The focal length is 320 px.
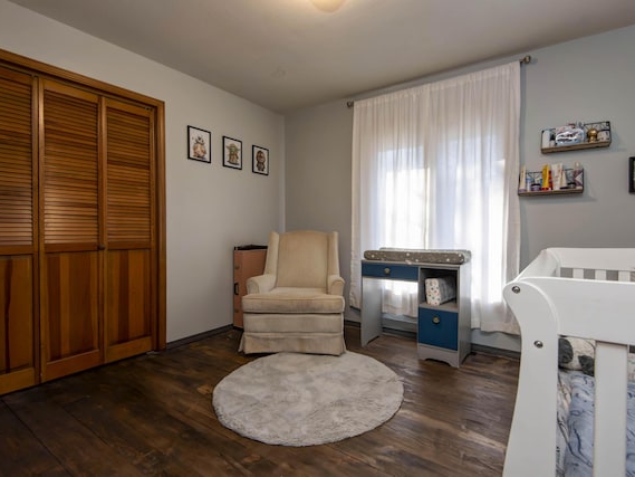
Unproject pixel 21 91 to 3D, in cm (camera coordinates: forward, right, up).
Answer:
(210, -185, 92)

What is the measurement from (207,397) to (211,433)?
382 millimetres

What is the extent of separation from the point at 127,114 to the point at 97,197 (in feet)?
2.31

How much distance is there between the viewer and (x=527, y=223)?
2.44m

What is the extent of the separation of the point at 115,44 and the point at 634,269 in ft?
11.5

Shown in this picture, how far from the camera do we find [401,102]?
9.77 feet

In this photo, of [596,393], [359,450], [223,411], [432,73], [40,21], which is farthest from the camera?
[432,73]

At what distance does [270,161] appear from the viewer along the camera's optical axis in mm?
3821

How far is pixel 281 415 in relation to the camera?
5.78 feet

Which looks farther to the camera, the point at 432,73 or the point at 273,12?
the point at 432,73

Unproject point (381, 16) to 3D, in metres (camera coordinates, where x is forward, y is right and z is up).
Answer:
(2.04, 0.41, 1.42)

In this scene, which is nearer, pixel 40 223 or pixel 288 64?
pixel 40 223

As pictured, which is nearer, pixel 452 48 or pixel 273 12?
pixel 273 12

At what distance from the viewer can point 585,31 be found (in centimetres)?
214

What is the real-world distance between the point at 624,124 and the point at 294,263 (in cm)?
276

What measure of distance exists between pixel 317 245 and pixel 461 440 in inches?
80.5

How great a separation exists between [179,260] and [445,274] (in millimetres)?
2372

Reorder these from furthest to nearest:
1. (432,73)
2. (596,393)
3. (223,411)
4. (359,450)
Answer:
(432,73) → (223,411) → (359,450) → (596,393)

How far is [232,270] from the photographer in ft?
11.1

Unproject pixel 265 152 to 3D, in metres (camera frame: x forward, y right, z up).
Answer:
(3.74, -0.60, 0.99)

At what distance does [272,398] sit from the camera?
1933 mm

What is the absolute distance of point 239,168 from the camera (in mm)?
3437

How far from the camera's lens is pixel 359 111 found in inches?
127
